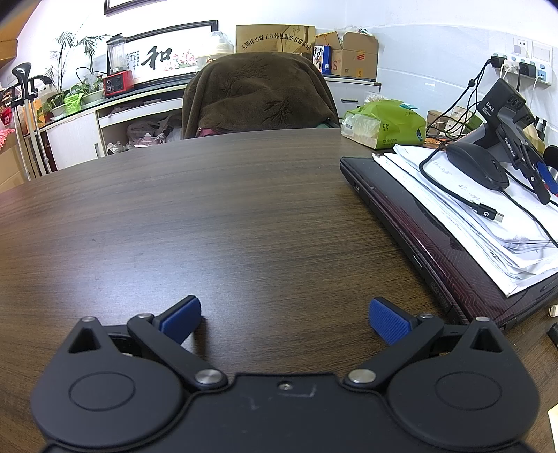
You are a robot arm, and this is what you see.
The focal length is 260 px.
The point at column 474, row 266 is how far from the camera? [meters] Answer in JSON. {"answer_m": 0.147}
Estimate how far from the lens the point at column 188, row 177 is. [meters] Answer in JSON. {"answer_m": 0.318}
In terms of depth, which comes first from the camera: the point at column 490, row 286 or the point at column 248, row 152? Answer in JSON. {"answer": "point at column 490, row 286"}
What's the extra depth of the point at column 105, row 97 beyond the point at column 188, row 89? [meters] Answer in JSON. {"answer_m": 0.288}
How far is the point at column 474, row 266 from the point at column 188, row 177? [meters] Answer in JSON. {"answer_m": 0.327}
